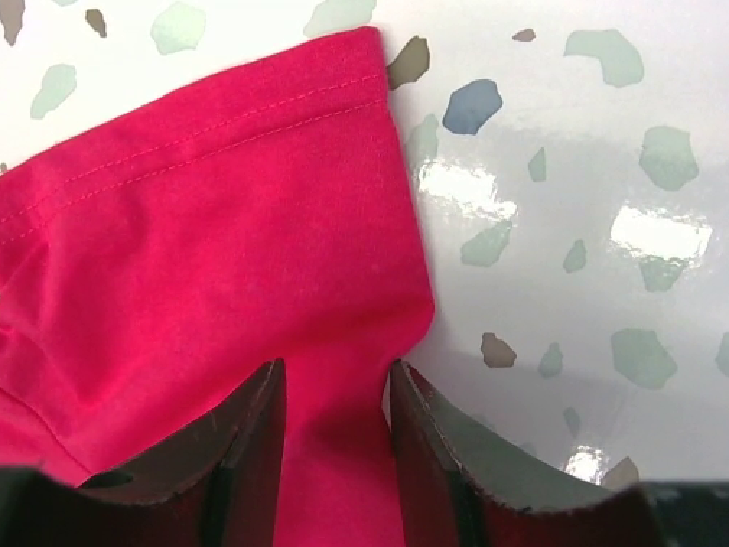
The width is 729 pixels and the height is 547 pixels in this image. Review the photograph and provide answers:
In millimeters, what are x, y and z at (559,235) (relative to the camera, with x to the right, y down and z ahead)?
(50, -10, 149)

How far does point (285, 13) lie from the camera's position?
0.162 metres

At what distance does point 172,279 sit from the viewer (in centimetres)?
17.9

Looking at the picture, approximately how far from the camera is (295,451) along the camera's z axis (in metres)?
0.169

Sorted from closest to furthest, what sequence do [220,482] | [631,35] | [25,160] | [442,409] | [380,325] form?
1. [220,482]
2. [442,409]
3. [631,35]
4. [380,325]
5. [25,160]

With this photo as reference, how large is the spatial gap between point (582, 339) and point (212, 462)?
0.351ft

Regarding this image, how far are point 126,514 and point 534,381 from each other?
131mm

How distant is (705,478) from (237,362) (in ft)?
0.435

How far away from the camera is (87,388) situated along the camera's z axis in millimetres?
189

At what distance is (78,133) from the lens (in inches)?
7.36

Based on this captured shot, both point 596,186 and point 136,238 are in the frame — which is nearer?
point 596,186

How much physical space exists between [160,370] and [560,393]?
0.395 feet

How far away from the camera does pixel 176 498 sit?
58 mm

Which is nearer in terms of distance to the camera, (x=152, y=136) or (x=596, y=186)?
(x=596, y=186)

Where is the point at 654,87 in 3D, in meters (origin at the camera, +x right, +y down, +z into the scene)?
(0.068, -0.044, 0.139)

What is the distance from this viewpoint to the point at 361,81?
0.506 feet

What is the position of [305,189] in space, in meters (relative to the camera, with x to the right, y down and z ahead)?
(-0.017, -0.024, 0.163)

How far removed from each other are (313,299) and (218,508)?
9.9cm

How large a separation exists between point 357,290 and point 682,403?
0.293ft

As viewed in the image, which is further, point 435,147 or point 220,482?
point 435,147

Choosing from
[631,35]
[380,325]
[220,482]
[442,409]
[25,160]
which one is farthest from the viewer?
[25,160]

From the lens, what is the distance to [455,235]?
0.514ft

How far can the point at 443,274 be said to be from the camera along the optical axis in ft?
0.521
